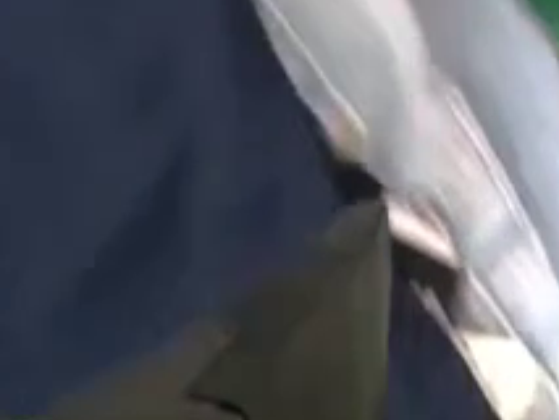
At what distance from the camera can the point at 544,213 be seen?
0.22m

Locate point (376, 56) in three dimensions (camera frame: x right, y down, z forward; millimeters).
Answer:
(23, -36, 199)

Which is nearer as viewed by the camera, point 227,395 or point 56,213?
point 227,395

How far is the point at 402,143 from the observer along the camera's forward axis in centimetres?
20.4

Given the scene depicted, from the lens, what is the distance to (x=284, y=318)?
0.08 m

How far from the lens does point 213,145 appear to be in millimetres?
200

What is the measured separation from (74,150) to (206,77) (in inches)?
1.28

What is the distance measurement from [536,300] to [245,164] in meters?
0.08

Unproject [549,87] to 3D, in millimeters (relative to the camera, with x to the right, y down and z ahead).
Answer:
(73, -32, 220)

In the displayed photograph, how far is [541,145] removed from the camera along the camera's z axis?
220mm

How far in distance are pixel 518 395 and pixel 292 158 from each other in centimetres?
8.2

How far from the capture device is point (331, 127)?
7.96 inches

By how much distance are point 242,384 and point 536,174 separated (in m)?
0.17

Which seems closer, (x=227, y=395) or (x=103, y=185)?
(x=227, y=395)

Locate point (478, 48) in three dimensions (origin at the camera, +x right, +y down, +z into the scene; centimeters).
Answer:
(5.2, -4.2, 21.7)

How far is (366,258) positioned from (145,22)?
4.75 inches

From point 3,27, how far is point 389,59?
0.08 meters

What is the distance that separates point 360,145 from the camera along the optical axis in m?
0.20

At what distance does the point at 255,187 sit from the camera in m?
0.20

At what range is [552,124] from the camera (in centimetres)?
22.0
